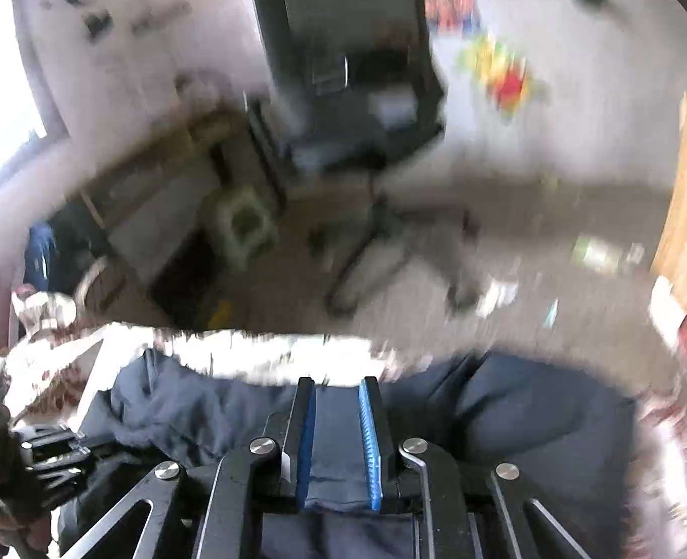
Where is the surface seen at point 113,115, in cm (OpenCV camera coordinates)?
(-100.7, -77.2, 95.5)

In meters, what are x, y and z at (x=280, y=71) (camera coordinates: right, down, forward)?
(-0.134, -0.468, 0.568)

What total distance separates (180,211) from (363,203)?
94.3 cm

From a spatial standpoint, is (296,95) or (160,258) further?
(160,258)

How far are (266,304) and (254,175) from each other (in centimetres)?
90.3

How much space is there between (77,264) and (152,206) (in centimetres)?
72.0

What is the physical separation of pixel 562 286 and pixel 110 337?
1196mm

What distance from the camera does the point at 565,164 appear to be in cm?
128.0

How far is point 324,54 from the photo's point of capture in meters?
0.590

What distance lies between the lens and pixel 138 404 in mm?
232

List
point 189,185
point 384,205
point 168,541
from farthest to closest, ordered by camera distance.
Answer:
point 189,185, point 384,205, point 168,541

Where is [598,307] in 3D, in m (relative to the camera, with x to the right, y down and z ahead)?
(0.821, 0.063, 0.739)

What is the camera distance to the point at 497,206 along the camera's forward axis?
4.067 feet

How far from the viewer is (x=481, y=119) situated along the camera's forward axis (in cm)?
128.4

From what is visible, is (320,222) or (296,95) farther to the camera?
(320,222)

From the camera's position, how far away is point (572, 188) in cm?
122.9

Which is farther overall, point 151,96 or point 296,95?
point 151,96

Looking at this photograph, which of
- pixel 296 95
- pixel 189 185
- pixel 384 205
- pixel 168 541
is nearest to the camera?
pixel 168 541

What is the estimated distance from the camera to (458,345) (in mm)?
802

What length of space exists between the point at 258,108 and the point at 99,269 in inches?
20.39

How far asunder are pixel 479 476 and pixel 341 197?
1.675 metres

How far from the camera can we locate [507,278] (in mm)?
928

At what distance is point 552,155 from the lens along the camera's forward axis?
1.277m
